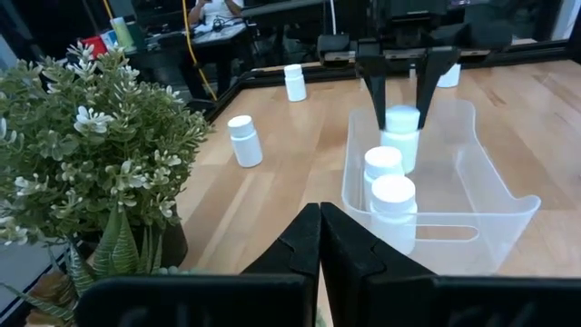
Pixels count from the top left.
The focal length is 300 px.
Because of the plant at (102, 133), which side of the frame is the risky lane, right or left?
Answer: left
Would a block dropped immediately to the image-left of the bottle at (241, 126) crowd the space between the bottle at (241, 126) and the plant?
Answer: yes
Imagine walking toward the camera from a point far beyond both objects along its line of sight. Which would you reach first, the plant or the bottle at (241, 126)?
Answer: the bottle
